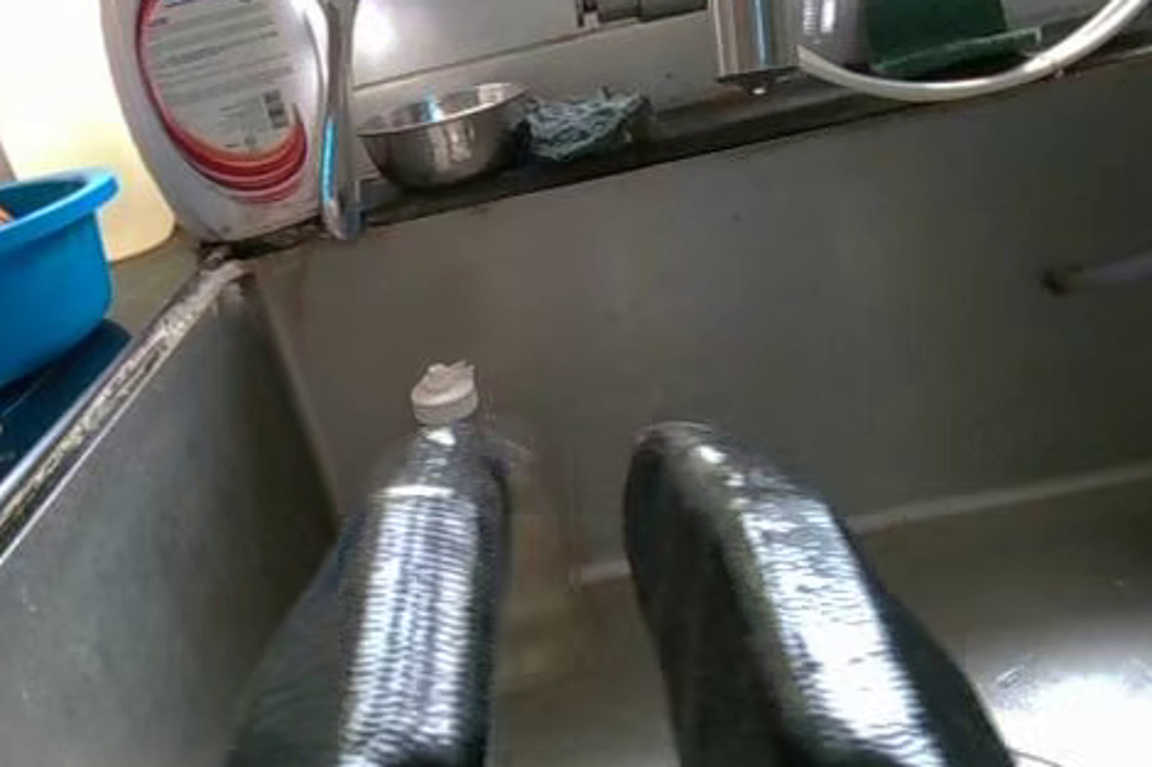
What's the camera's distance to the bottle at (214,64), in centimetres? ~43.4 cm
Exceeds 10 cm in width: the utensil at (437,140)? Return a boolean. False
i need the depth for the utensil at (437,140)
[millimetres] ~448 mm
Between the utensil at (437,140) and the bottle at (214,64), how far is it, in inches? ~4.1 in
